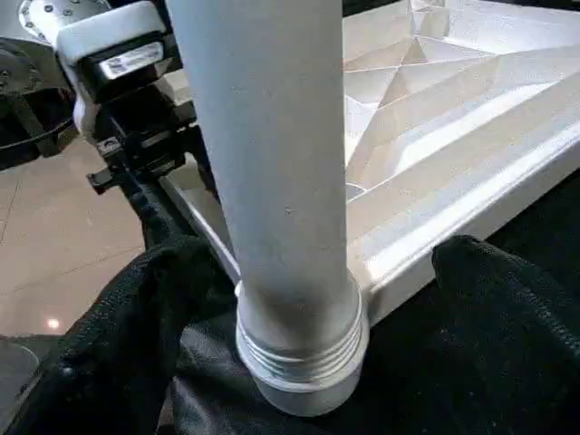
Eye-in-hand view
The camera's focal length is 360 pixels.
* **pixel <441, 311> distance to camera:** 20cm
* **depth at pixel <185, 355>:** 19cm
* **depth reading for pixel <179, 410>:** 17cm
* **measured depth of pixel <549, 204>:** 26cm
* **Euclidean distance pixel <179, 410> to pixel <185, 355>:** 3cm
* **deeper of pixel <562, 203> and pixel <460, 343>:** pixel <562, 203>
